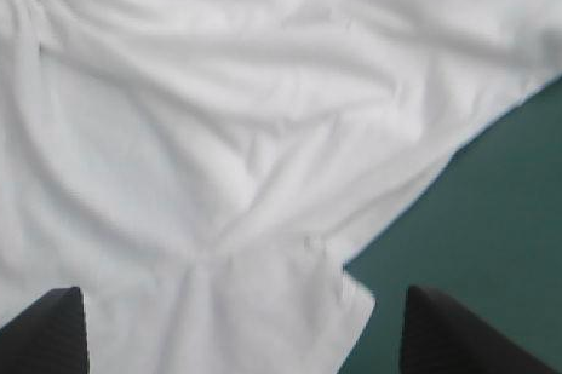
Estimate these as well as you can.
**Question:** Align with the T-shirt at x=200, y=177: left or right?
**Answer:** left

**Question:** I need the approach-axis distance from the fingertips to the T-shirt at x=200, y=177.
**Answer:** 0.291 meters

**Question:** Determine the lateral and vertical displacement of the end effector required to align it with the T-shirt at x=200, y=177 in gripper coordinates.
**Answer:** left by 0.026 meters, down by 0.079 meters

